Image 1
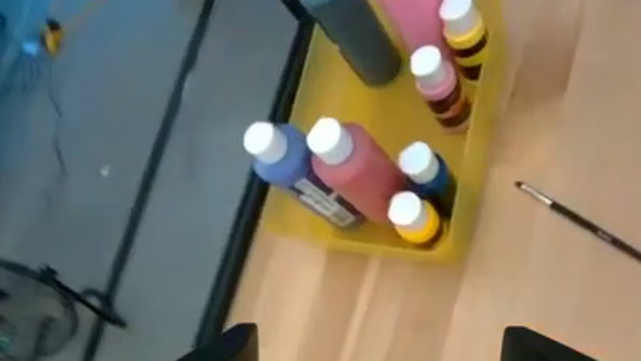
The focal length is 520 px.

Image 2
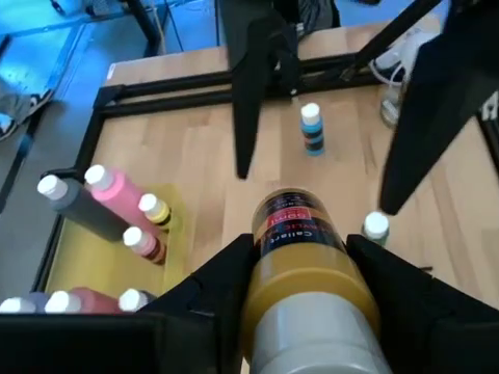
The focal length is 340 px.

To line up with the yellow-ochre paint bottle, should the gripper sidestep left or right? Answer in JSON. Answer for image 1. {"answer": "right"}
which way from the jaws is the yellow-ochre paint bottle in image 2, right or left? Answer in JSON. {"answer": "left"}
